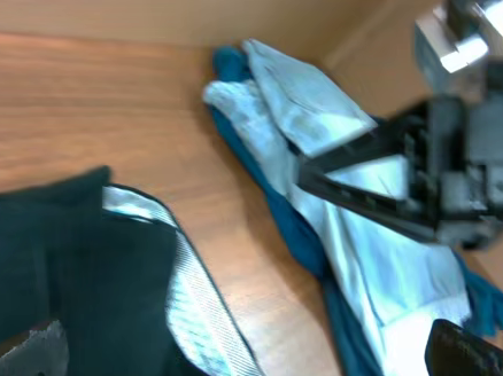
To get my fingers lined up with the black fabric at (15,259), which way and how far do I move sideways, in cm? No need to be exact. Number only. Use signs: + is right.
-13

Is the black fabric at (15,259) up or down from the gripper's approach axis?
down

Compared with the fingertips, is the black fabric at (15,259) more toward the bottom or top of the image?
top

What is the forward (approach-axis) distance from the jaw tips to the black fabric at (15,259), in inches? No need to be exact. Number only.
4

